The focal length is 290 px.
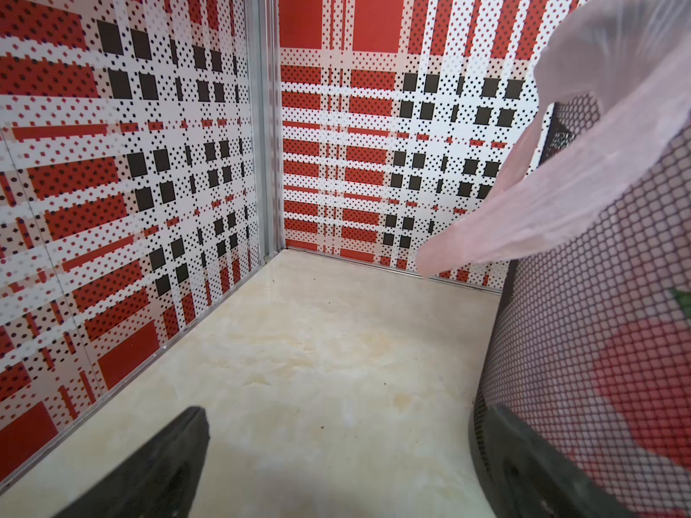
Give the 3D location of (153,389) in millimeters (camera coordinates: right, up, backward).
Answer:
(-181, -115, -275)

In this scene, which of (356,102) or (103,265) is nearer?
(103,265)

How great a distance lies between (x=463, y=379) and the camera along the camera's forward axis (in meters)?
0.31

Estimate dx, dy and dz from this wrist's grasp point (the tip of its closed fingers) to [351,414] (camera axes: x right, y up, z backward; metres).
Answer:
(0.006, -0.082, -0.169)

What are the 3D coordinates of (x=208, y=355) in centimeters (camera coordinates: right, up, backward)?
(-14.8, -9.7, -31.6)

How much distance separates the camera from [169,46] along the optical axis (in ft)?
1.02

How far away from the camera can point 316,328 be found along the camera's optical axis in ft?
1.20

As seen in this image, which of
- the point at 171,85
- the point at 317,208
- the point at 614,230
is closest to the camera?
the point at 614,230

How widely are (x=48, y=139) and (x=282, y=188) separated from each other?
338mm

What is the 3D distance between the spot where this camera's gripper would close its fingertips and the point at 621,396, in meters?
0.12

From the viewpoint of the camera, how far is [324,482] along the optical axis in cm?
21.6

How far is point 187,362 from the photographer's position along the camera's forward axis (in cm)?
30.4

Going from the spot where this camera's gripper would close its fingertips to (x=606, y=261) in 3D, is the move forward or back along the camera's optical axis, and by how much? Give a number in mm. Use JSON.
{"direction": "forward", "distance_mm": 24}

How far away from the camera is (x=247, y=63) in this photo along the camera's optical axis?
440 millimetres

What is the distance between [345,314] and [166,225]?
0.24m

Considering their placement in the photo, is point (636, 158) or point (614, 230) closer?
point (636, 158)

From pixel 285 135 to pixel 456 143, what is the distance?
0.28m

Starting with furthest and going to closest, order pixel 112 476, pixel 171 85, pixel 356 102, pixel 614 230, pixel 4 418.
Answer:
pixel 356 102 > pixel 171 85 > pixel 4 418 > pixel 614 230 > pixel 112 476

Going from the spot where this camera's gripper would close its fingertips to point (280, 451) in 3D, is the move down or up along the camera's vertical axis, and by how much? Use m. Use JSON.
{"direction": "down", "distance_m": 0.094}

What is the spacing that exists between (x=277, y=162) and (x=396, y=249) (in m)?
0.26

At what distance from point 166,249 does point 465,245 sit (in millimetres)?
355

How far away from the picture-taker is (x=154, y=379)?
0.28 meters

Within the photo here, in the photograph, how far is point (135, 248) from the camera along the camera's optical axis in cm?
31.4

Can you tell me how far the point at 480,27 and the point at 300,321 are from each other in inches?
16.93

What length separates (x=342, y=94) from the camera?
454 millimetres

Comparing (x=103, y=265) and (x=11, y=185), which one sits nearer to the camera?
(x=11, y=185)

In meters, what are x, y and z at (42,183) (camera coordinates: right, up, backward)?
(-0.237, 0.055, -0.226)
